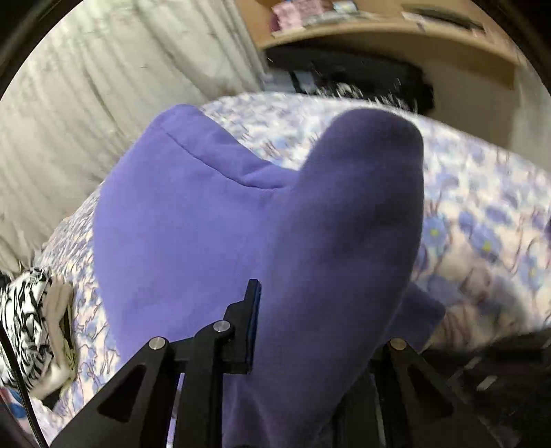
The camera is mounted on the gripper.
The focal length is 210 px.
which farther the point at (333, 225) or the point at (455, 252): The point at (455, 252).
the point at (374, 305) range from camera: 6 centimeters.
distance from the point at (241, 355) to the point at (455, 252): 23 centimeters.
